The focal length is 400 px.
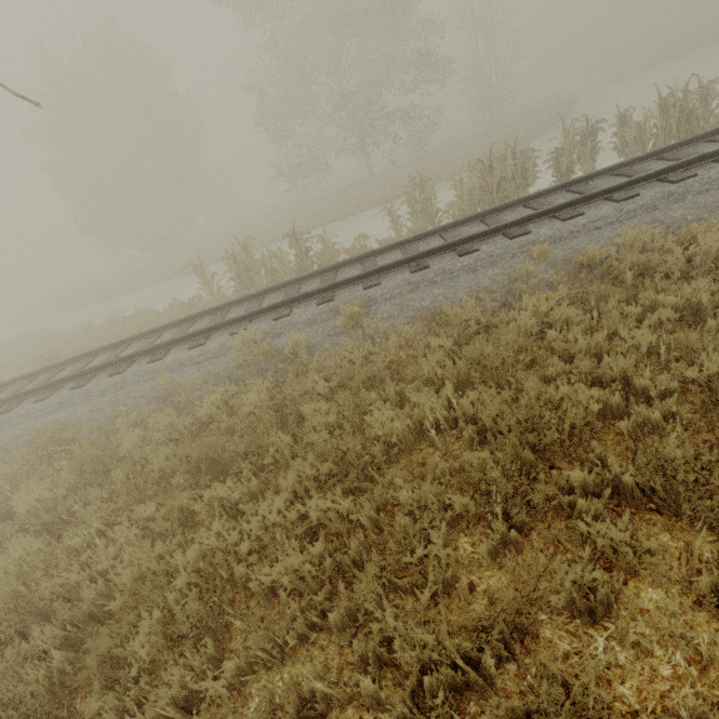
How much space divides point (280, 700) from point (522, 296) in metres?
5.82

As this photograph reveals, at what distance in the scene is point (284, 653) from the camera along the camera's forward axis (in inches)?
125

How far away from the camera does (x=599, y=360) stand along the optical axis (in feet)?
15.6

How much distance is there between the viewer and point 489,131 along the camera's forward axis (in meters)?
29.9

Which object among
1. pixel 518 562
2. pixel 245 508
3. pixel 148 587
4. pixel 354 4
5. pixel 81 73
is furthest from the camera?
pixel 81 73

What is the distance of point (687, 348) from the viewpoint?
4.25m

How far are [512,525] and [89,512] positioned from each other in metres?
5.21

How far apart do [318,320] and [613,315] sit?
4900 millimetres

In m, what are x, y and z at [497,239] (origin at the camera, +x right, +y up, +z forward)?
(2.73, 2.37, 7.94)

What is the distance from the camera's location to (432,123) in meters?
27.0

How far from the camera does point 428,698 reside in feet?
8.10

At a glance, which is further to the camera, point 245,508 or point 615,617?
point 245,508

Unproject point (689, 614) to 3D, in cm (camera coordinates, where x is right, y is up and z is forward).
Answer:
(214, -165, 251)

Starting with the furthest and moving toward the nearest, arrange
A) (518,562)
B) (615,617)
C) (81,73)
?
(81,73) > (518,562) > (615,617)

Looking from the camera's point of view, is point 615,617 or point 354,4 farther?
point 354,4

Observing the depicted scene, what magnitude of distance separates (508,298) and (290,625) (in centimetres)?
534

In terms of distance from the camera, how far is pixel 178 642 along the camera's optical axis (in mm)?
3567

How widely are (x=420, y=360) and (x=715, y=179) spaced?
6.30m

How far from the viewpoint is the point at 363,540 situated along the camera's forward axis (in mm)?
3639

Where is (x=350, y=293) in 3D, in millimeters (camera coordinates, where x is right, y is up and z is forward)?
(-169, 1338, 8197)

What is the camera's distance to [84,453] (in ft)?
21.1

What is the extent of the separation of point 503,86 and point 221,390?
3256cm

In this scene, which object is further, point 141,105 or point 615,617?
point 141,105
